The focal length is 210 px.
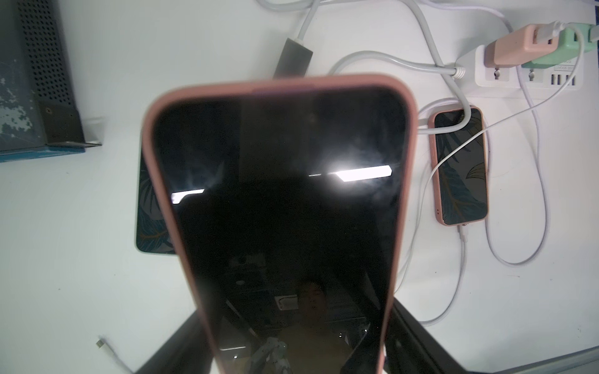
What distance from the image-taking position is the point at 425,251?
30.2 centimetres

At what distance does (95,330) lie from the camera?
262mm

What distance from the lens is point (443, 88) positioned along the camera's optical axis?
292 mm

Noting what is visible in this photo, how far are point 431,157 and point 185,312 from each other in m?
0.39

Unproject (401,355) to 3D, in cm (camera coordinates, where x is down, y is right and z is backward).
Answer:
(5.9, 3.8, -7.7)

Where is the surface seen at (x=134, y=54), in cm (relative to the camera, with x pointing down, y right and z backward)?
(-14.8, -19.8, -25.2)

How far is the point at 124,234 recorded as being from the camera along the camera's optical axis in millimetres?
261

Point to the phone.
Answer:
(279, 194)

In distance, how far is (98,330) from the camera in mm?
263

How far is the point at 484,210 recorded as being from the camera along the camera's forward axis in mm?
296

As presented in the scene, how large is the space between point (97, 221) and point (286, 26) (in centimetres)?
32.7

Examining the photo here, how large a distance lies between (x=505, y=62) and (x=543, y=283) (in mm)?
320

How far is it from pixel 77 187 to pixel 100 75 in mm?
130

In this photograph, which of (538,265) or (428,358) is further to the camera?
(538,265)

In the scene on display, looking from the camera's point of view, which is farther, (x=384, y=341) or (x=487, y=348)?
(x=487, y=348)

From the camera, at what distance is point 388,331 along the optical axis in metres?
0.08

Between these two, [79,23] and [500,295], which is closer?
[79,23]

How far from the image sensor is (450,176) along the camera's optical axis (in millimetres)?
289
